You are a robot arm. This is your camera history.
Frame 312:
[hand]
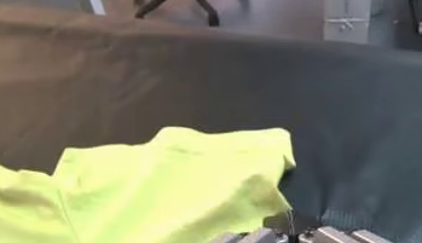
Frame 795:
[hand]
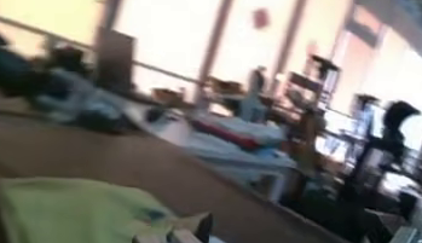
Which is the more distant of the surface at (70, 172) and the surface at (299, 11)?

That's the surface at (299, 11).

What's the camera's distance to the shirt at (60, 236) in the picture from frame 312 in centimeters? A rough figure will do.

About 25 centimeters from the camera.

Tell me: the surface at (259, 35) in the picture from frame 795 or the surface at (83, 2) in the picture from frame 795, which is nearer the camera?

The surface at (83, 2) in the picture from frame 795, it seems.

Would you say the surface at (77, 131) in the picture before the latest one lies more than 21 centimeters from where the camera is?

yes

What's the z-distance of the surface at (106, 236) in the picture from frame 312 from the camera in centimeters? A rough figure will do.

I'd say 24 centimeters.

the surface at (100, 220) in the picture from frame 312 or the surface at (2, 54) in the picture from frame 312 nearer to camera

The surface at (100, 220) in the picture from frame 312, I think.

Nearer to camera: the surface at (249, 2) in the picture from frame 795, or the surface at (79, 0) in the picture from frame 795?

The surface at (79, 0) in the picture from frame 795 is nearer the lens.

